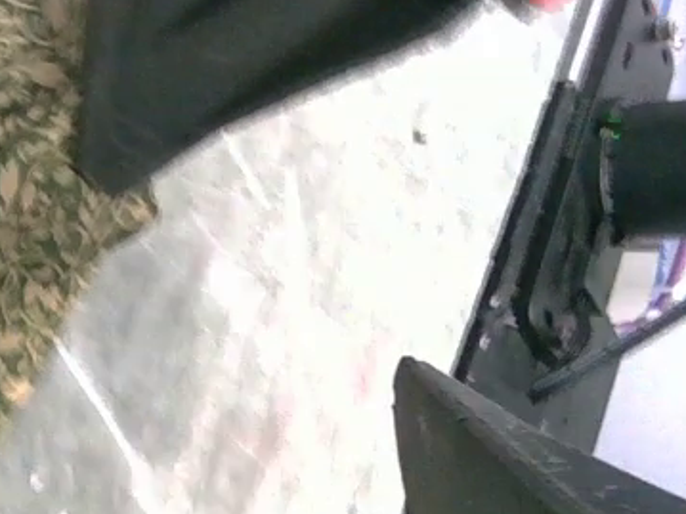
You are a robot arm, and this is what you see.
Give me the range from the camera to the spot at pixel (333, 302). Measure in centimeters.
About 26.6 centimeters
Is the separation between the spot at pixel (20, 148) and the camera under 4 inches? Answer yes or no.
No
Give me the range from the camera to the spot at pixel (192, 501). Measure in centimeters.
About 22.0 centimeters
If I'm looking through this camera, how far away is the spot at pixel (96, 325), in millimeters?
About 193 millimeters
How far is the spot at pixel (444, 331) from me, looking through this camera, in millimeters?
About 319 millimeters
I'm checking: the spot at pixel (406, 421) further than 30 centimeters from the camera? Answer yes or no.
No
